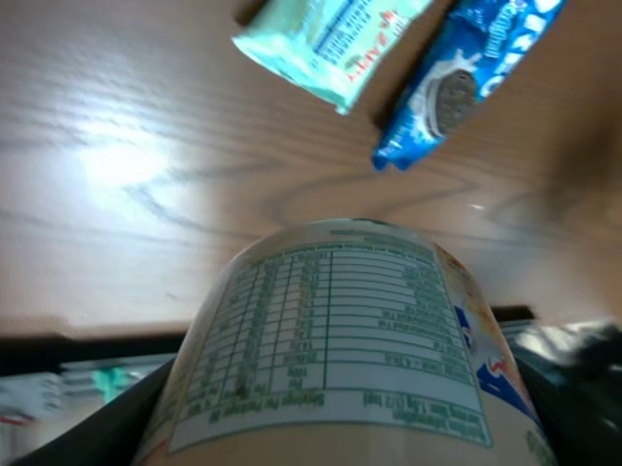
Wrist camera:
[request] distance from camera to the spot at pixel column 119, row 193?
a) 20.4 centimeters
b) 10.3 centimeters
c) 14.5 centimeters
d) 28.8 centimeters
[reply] d
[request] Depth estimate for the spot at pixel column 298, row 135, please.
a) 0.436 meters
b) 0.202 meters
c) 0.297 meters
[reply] c
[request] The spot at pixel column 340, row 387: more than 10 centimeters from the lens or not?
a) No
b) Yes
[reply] a
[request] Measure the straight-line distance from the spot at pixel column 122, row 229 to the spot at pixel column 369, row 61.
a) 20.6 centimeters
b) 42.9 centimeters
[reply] a
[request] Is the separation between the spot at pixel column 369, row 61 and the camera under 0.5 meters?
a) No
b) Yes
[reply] b
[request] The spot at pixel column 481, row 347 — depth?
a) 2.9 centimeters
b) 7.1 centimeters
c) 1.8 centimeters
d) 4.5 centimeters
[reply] b
